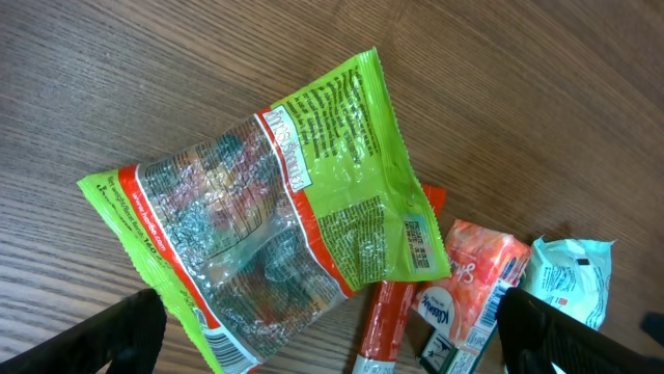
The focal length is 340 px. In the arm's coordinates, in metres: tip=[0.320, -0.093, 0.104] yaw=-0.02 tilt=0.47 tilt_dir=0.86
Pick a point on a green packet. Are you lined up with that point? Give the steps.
Green packet: pixel (277, 217)
Going straight down, the gripper lands at: (277, 232)
Offset right in the image ≈ 0.000 m
Offset up in the image ≈ 0.008 m
Image right, in the arm's axes = (cos(yaw), sin(yaw)) = (cos(-0.02), sin(-0.02)) = (1.000, -0.020)
Image up, in the arm's axes = (-sin(yaw), cos(yaw)) = (0.020, 1.000)
Move = offset right × image right + offset up × image up = 0.000 × (1.000, -0.020) + 0.008 × (0.020, 1.000) = (0.000, 0.008) m
Goal = tip + move = (0.320, -0.093) + (0.000, 0.008) = (0.320, -0.085) m
Distance to move = √(0.000² + 0.008²) = 0.008 m
Lined up (within 0.02 m)? 0.008 < 0.02, so yes
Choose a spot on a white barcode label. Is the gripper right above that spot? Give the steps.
White barcode label: pixel (485, 322)
Going straight down, the gripper lands at: (277, 232)
Offset right in the image ≈ 0.118 m
Offset up in the image ≈ -0.055 m
Image right, in the arm's axes = (cos(yaw), sin(yaw)) = (cos(-0.02), sin(-0.02)) = (1.000, -0.020)
Image up, in the arm's axes = (-sin(yaw), cos(yaw)) = (0.020, 1.000)
Move = offset right × image right + offset up × image up = 0.118 × (1.000, -0.020) + (-0.055) × (0.020, 1.000) = (0.117, -0.057) m
Goal = tip + move = (0.320, -0.093) + (0.117, -0.057) = (0.437, -0.150) m
Distance to move = √(0.117² + (-0.057)²) = 0.130 m
Lined up (within 0.02 m)? 0.130 ≥ 0.02, so no
